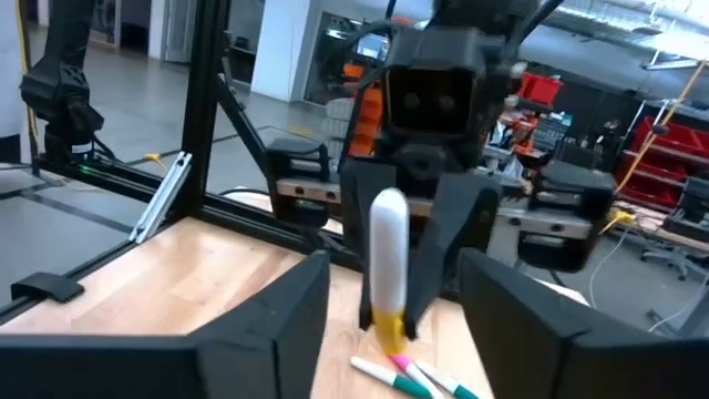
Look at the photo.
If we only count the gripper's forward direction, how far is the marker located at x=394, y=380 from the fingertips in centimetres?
Around 19.3 centimetres

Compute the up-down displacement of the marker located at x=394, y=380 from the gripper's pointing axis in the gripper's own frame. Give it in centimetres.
Down 25.7 centimetres

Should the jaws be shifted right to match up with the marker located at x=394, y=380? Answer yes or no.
Yes

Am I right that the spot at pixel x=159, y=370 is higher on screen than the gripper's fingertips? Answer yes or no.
No

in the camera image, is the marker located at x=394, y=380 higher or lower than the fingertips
Lower

